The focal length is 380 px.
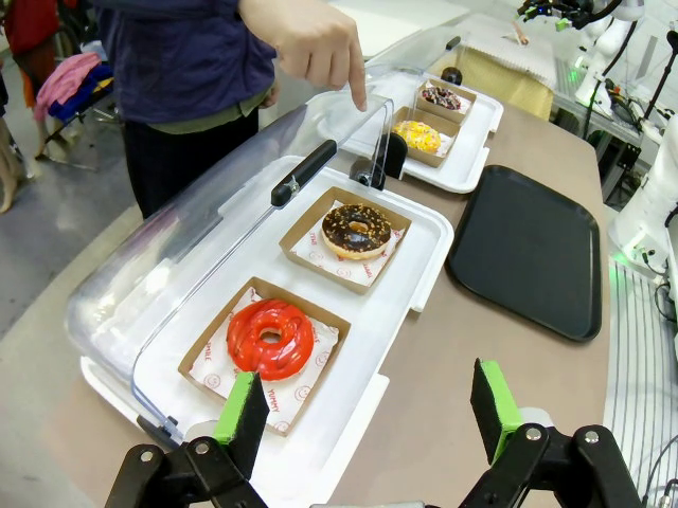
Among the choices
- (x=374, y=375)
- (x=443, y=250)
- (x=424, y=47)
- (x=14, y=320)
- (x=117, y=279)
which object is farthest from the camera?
(x=14, y=320)

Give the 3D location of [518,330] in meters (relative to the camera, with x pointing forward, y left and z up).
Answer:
(0.469, -0.240, -0.095)

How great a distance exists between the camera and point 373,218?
0.531 m

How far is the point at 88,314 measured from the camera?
0.244 meters

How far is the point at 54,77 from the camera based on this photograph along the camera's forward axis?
5.714 feet

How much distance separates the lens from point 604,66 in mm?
1248

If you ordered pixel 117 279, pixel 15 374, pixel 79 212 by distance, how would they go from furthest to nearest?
pixel 79 212 → pixel 15 374 → pixel 117 279

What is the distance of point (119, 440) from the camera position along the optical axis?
32.8cm

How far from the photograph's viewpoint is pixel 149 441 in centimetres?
33.4

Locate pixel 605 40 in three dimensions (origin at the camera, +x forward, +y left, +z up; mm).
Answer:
(1152, -1132, 931)

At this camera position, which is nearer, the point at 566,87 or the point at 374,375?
the point at 374,375

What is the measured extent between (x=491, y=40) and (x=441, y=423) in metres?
1.771

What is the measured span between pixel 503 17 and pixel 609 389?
2449 millimetres

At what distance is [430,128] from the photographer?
2.350 ft

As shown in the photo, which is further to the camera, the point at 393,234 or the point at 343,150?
the point at 343,150

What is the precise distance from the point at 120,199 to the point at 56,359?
0.884m

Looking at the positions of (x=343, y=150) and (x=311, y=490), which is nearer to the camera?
(x=311, y=490)

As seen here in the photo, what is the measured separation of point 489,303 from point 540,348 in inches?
3.74

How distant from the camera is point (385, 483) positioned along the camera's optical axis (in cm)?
33.5

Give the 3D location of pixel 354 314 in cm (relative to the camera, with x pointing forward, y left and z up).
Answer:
(45.8, -1.9, -6.6)

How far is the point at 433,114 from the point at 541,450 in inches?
32.86

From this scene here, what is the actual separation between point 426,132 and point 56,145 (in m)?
2.432

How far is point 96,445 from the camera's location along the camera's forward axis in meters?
0.319
